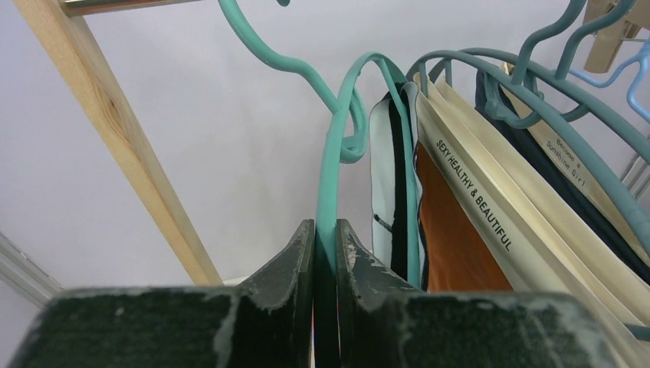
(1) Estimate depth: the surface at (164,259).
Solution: Approximately 609 mm.
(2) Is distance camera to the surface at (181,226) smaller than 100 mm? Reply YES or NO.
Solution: NO.
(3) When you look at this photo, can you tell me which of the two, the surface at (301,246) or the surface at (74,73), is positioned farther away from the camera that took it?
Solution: The surface at (74,73).
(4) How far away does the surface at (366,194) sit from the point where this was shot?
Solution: Approximately 607 mm.
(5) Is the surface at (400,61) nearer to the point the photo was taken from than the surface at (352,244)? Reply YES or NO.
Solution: NO.
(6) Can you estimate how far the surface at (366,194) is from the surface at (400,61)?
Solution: Approximately 241 mm.
